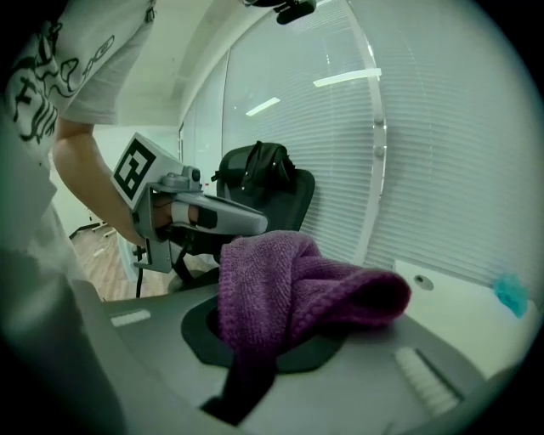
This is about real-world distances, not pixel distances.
distance from the spot at pixel 186,104 to the spot at pixel 306,115 is roughly three thousand one hundred sixty-one millimetres
Out of the spot at pixel 199,155 and the spot at pixel 376,173, the one further from the camera is the spot at pixel 199,155.
The camera is separated from the spot at pixel 357,197 by four hundred sixteen millimetres.
In the depth comparison of the spot at pixel 376,133 and the spot at pixel 333,208, the closer one is the spot at pixel 376,133.
The range from the camera to the spot at pixel 306,115 is four hundred seventy-seven millimetres.
The camera is separated from the spot at pixel 186,104 by one thousand nine hundred ninety-five millimetres.
Between the spot at pixel 199,155 and the spot at pixel 357,197, the distance is one thousand eight hundred sixty-six millimetres.
